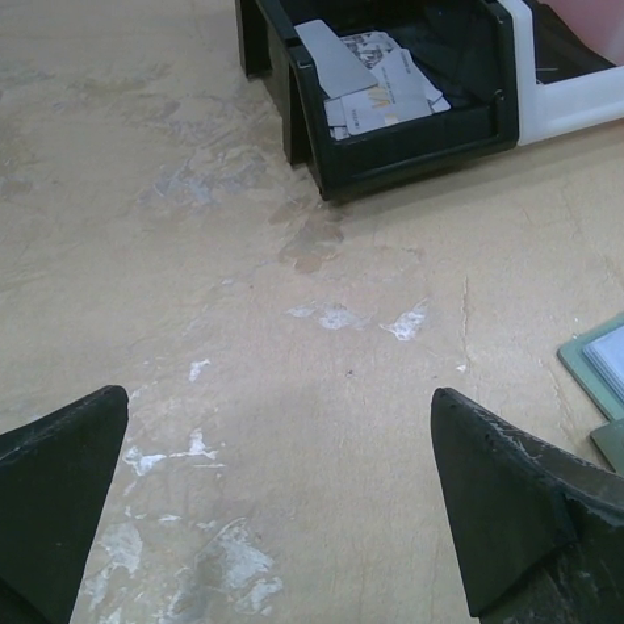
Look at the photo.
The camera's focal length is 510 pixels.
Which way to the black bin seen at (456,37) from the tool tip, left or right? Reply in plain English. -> With respect to the fingers, the black bin seen at (456,37) is located on the right.
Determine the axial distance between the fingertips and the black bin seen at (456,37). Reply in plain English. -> For the fingertips to be even with the black bin seen at (456,37), the arm must advance 0.251 meters.
